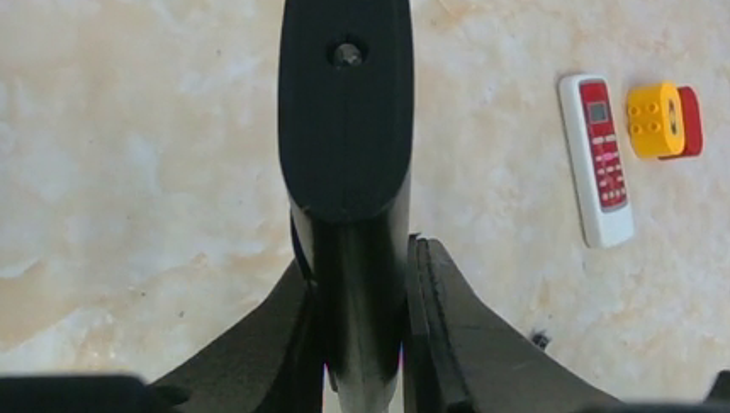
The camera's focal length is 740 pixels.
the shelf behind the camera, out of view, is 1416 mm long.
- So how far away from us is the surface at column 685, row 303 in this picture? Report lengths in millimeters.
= 668
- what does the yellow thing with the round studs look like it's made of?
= shiny hard plastic
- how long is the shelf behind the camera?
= the shelf is 1416 mm long.
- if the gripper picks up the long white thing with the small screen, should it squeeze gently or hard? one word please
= gently
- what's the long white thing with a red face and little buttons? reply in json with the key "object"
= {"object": "remote control"}
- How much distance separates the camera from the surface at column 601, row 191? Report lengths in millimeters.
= 555
